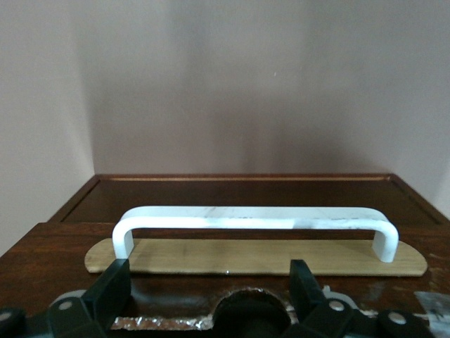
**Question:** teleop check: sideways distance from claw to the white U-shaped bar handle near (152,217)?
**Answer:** Roughly 0.032 meters left.

